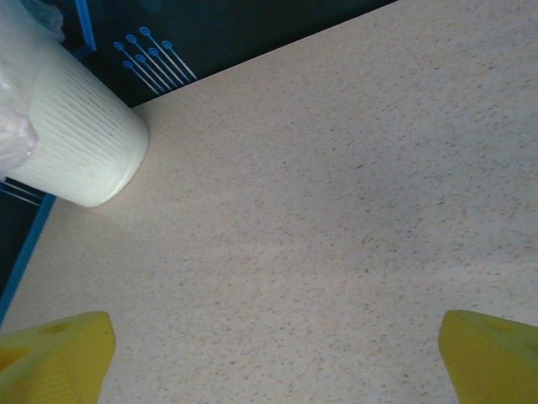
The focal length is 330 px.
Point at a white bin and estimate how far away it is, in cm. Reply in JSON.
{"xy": [92, 143], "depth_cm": 55.6}
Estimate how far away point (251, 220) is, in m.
0.443
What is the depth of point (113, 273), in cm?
53.9
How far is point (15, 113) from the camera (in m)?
0.457
